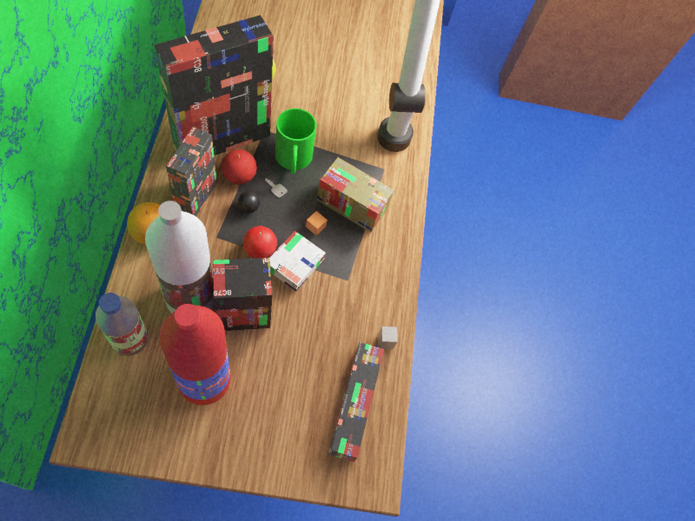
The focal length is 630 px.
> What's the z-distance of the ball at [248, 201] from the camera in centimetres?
119.2 centimetres
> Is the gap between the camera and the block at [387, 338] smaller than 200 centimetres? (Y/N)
Y
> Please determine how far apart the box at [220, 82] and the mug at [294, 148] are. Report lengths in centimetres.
18.6 centimetres
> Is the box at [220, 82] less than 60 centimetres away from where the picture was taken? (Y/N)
N
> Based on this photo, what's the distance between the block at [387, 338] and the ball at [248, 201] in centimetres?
36.7 centimetres
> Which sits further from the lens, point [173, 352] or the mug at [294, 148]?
the mug at [294, 148]
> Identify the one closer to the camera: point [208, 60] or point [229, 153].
point [208, 60]
